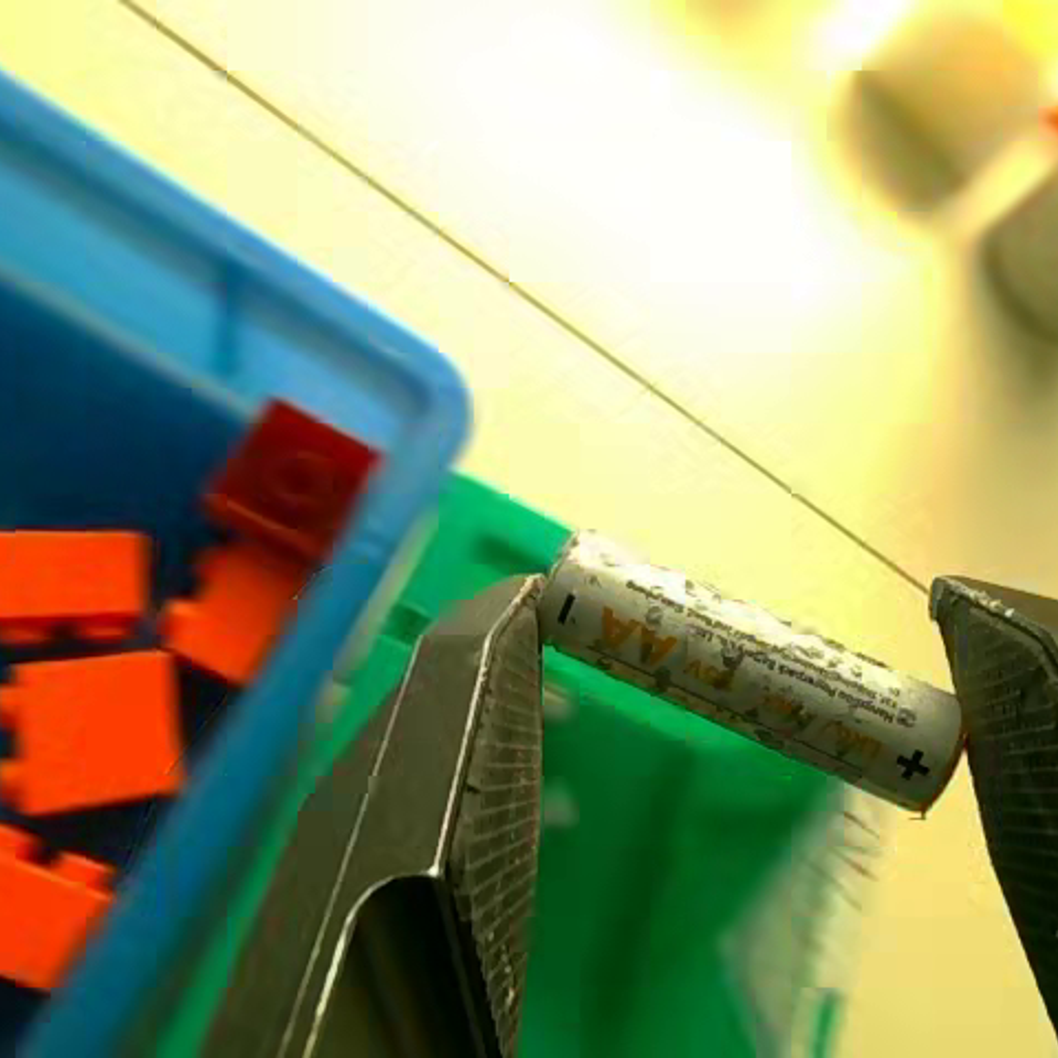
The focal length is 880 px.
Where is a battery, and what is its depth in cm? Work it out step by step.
Location: (779, 684)
Opposite edges: (549, 580), (955, 764)
Size in the image = √((955 − 549)² + (764 − 580)²) = 446 px
True size ≈ 4.8 cm
Depth = focal length × true size / size in the image = 880 × 4.8 / 446 = 9.5 cm
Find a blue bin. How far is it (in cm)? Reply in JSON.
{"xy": [124, 325], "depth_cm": 20.5}
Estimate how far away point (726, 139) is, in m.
0.354
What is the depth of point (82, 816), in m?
0.167
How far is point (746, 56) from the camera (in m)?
0.372
